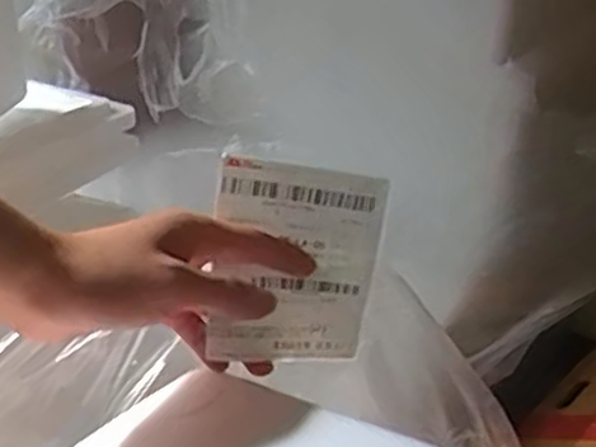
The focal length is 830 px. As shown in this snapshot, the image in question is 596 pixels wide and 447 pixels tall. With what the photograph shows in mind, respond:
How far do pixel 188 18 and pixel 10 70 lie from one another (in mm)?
185

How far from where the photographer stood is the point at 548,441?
29.21 inches

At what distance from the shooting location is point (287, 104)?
2.636 feet

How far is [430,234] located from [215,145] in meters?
0.249

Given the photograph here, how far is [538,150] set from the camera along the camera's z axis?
733 mm

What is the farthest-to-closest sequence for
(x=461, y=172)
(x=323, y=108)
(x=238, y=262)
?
(x=323, y=108) → (x=461, y=172) → (x=238, y=262)

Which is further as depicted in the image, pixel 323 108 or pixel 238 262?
pixel 323 108

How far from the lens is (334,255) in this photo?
19.00 inches

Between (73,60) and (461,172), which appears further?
(73,60)

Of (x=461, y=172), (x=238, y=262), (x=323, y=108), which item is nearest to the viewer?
(x=238, y=262)

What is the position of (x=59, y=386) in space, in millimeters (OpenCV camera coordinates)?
(-139, 95, 489)

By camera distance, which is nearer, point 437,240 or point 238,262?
point 238,262

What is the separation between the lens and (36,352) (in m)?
0.476

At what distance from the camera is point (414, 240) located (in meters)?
0.734

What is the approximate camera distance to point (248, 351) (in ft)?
1.508

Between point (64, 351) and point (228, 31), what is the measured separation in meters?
0.393

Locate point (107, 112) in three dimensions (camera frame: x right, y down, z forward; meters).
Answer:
(-0.180, -0.105, 0.794)

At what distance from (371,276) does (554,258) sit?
0.371 metres

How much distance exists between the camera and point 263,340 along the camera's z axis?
46.3cm

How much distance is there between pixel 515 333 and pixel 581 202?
132 millimetres

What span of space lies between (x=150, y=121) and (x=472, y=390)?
1.576 feet

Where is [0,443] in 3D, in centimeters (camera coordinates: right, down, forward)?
(-16.9, 12.6, 48.0)

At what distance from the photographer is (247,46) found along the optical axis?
76.2 cm
